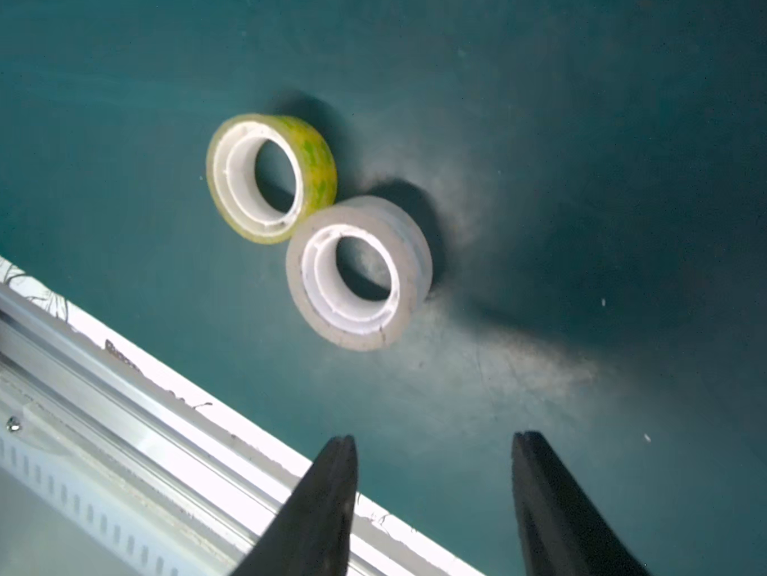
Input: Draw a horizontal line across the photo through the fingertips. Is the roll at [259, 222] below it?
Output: No.
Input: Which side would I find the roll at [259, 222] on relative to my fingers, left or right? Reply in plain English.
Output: To center on the roll at [259, 222], the arm must translate left.
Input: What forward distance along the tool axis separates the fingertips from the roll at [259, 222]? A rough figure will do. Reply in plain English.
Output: Counting only the direction the gripper points, the roll at [259, 222] is ahead of the jaw tips by 6 centimetres.
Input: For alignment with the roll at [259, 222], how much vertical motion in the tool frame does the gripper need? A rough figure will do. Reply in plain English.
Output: On the wrist cam picture, the roll at [259, 222] is away from where the fingers aim, vertically, by 4 centimetres up.
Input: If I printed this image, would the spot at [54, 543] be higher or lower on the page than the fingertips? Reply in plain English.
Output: In the image, the spot at [54, 543] appears lower than the fingertips.
